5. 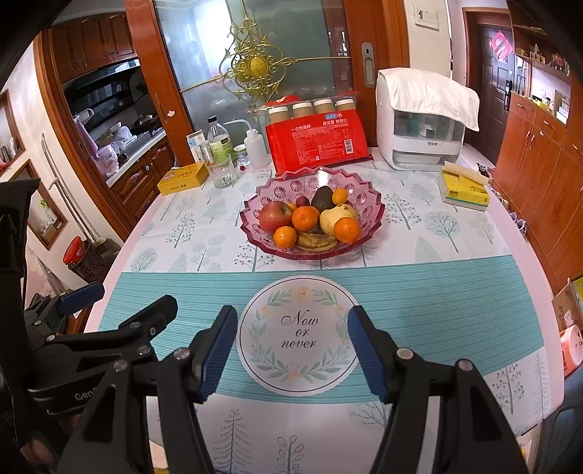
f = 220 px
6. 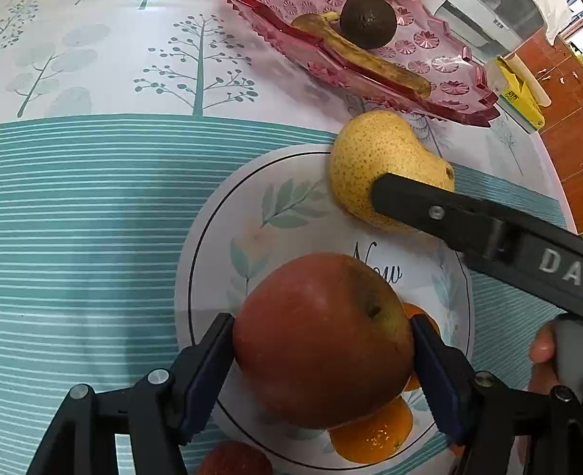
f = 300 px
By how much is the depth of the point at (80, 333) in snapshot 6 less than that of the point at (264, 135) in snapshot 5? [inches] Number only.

24.7

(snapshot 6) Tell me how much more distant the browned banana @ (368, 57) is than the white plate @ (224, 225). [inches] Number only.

1.1

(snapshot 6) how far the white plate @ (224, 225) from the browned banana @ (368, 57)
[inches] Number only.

5.8

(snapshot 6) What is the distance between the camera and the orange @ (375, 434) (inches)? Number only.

4.0

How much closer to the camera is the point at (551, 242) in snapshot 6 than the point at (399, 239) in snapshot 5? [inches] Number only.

14.0

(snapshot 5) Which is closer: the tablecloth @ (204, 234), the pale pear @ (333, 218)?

pale pear

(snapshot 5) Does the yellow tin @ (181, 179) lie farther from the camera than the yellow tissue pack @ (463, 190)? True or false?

True.

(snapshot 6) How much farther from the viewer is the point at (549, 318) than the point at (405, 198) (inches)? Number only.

5.1

